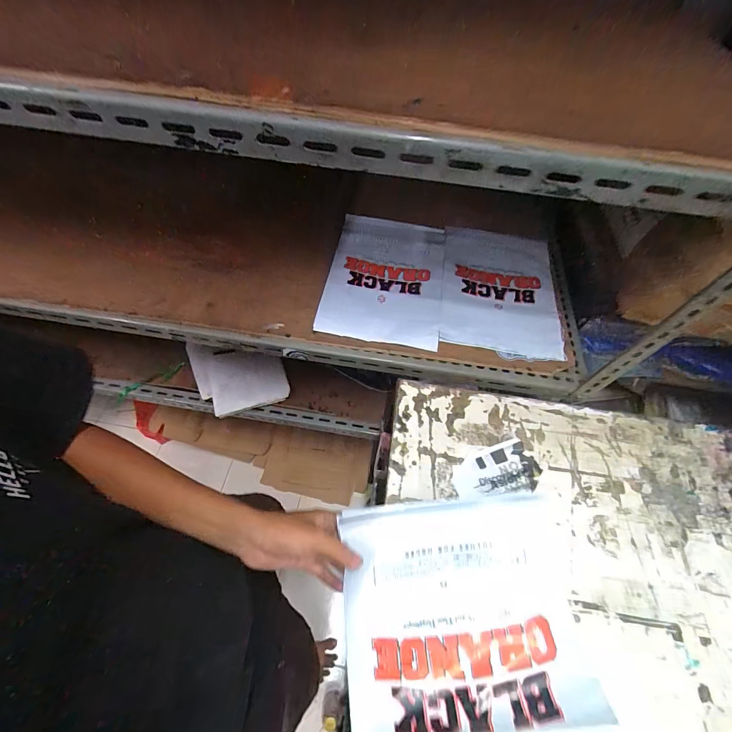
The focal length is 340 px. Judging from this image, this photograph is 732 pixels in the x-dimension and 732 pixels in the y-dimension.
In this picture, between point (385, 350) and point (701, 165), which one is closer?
point (701, 165)

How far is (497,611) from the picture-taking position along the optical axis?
38.8 cm

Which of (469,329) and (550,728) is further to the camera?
(469,329)

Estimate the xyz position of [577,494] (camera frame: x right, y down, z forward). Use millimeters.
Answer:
(367, 223, 593)

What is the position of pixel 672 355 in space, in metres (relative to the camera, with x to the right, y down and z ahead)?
(0.794, -0.027, 0.887)

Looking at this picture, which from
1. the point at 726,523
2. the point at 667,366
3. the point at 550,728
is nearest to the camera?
the point at 550,728

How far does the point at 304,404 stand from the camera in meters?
1.047

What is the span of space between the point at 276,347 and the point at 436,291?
1.202 ft

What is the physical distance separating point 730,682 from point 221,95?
969 millimetres

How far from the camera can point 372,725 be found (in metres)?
0.347

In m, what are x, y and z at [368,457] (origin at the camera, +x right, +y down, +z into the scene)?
(0.011, 0.377, 1.418)

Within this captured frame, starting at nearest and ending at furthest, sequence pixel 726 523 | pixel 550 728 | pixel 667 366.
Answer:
pixel 550 728, pixel 726 523, pixel 667 366

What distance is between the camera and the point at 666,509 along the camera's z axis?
0.593 metres

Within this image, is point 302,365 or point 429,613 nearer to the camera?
point 429,613

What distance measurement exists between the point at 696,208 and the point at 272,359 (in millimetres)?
961

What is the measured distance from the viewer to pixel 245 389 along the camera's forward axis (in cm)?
105.8

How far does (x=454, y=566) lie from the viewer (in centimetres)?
40.1

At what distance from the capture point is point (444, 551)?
1.326 feet

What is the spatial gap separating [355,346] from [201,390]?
24.78 inches

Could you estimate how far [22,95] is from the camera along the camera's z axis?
1.213 feet

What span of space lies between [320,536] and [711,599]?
62.3 cm

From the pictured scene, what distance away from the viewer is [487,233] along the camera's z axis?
32.17 inches

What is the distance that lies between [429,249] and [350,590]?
0.722 meters
